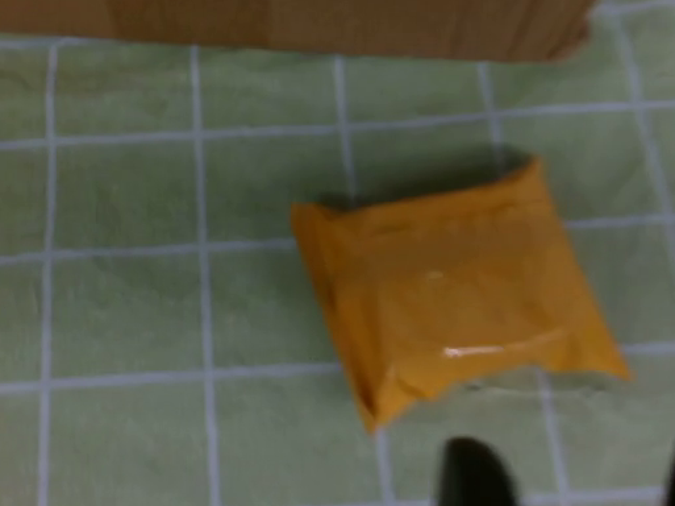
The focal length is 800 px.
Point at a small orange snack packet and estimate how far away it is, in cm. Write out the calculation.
Position in the image: (457, 289)
Edge pixels: (328, 328), (575, 257)
Apparent size = √((575 − 328)² + (328 − 257)²) = 257 px
Physical size ≈ 7.2 cm
Depth = focal length × physical size ÷ apparent size = 800 × 7.2 ÷ 257 = 22.4 cm
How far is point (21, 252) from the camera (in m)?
0.247
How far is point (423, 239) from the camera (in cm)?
22.3
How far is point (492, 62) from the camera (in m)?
0.270
